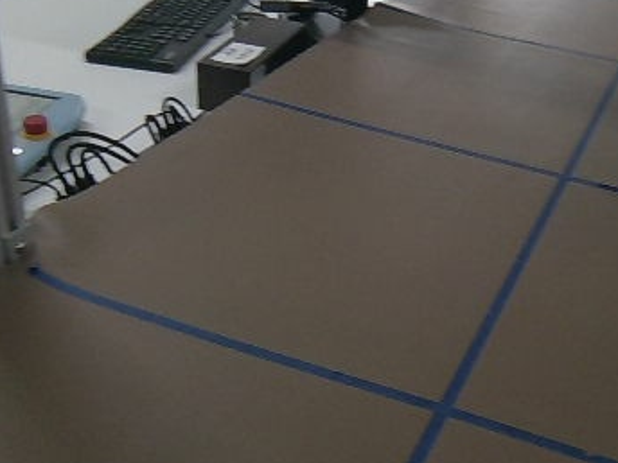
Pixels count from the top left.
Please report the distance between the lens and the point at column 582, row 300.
About 68.4 cm from the camera.
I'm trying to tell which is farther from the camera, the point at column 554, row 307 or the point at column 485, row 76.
The point at column 485, row 76, I'd say.
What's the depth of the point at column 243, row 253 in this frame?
Roughly 72.8 cm.
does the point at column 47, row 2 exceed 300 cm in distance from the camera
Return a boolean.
False
